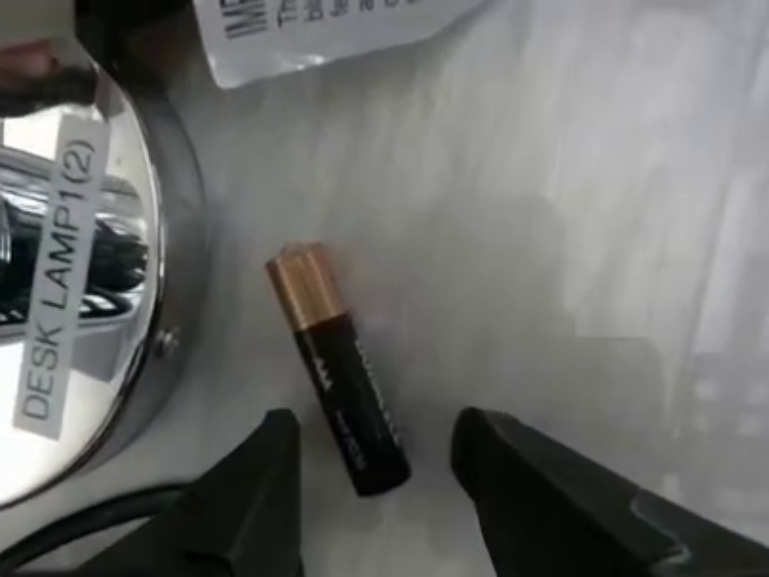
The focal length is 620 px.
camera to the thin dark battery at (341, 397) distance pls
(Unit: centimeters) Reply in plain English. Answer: Looking through the camera, the thin dark battery at (341, 397) is about 10.5 cm away.
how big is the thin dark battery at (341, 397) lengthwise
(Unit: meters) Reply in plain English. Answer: The maximum extent of the thin dark battery at (341, 397) is roughly 0.045 m.
